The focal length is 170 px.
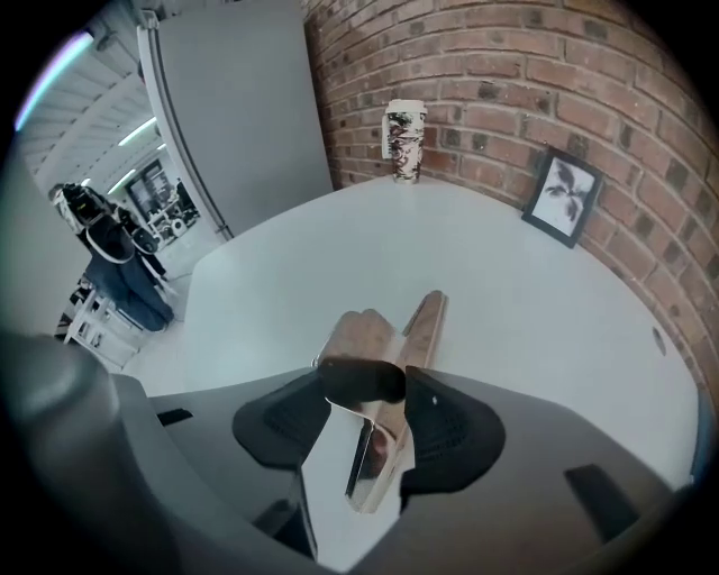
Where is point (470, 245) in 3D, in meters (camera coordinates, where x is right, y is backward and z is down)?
(0.134, -0.203, -0.054)

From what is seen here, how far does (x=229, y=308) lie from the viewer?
176 mm

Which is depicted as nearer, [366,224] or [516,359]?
[516,359]

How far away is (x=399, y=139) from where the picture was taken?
290 millimetres

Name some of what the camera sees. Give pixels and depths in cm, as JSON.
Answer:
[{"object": "paper cup", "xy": [404, 139], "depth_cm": 28.6}]

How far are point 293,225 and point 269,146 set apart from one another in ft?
1.514

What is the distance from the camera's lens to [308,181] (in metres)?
0.619

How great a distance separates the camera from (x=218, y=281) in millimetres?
212

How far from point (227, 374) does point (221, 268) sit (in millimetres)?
190

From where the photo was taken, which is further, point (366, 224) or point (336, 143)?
point (336, 143)

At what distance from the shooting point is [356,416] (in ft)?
0.327

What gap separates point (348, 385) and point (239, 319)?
0.495 ft

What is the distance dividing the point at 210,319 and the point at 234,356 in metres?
0.078

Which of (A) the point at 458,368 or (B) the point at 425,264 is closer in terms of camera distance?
(A) the point at 458,368

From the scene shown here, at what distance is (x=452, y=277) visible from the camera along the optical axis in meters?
0.171

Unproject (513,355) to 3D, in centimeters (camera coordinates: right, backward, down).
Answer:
(12.2, -11.1, 5.8)

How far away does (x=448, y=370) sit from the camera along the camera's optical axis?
11.5 centimetres

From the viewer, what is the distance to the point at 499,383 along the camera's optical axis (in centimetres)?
10.1
